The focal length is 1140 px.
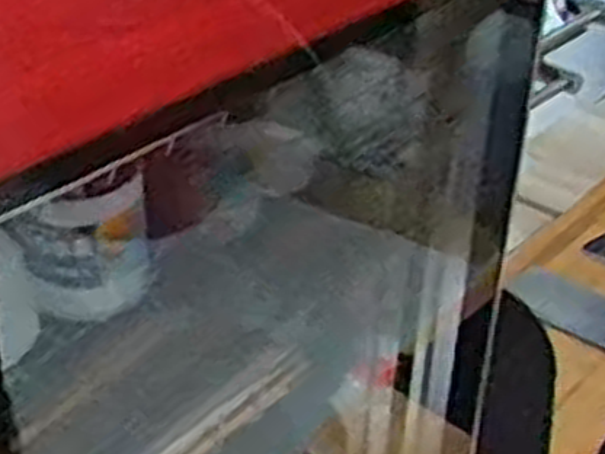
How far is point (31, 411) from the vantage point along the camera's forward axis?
2.182 feet

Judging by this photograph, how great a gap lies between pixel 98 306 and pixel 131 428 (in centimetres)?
7.9

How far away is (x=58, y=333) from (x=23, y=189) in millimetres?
361

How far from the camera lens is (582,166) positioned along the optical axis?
60.20 inches

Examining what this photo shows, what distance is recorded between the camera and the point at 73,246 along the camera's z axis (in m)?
0.637

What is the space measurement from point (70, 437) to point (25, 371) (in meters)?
0.046

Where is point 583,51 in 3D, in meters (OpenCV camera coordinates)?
(0.415, -0.259, 1.655)

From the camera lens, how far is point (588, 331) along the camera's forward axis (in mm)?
1175

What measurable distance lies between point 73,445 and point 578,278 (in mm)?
681

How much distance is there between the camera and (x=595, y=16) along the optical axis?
1195mm

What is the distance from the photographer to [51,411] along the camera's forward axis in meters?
0.667

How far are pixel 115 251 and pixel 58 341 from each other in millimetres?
65

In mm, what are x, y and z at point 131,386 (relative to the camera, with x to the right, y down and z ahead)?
(-100, 94, 677)

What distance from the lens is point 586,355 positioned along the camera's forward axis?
1076mm

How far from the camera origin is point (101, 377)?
672 millimetres

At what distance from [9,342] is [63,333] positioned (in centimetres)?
3.0

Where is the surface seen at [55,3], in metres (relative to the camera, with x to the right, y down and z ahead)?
(-0.063, -0.057, 0.294)

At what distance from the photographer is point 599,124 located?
151.5 centimetres
